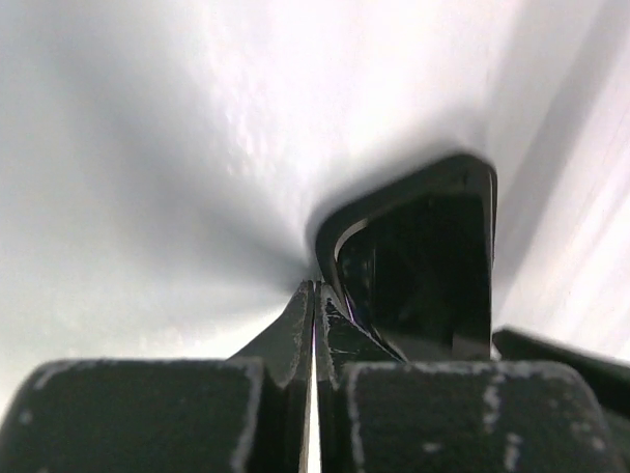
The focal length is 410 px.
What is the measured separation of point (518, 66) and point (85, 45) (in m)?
0.145

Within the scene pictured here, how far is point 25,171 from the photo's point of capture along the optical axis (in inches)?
3.69

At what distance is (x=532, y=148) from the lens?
0.595 feet

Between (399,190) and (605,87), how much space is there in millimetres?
124

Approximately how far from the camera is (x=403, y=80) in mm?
132

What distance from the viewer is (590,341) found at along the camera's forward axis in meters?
0.349

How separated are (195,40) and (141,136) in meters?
0.027

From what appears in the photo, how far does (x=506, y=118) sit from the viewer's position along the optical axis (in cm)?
16.4

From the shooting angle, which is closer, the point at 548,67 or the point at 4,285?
the point at 4,285

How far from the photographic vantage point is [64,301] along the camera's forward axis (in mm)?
112

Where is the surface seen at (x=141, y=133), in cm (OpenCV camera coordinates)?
(-4.3, -2.6, 10.2)

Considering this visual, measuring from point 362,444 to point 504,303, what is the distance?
0.235 m

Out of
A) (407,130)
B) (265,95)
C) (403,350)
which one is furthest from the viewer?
(403,350)

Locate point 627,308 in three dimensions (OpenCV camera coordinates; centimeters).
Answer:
(28.1, 6.5, 35.6)

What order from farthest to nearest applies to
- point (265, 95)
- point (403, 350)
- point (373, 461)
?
point (403, 350) → point (265, 95) → point (373, 461)

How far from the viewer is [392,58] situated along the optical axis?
0.126 metres

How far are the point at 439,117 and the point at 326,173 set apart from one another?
4.9cm

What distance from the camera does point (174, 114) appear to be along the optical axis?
0.340ft

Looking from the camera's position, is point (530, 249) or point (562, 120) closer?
point (562, 120)

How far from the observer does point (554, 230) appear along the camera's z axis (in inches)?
8.91

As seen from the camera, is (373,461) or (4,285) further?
(4,285)

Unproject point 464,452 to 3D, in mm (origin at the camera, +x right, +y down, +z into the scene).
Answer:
(11, 16, 29)

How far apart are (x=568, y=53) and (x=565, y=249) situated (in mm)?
125
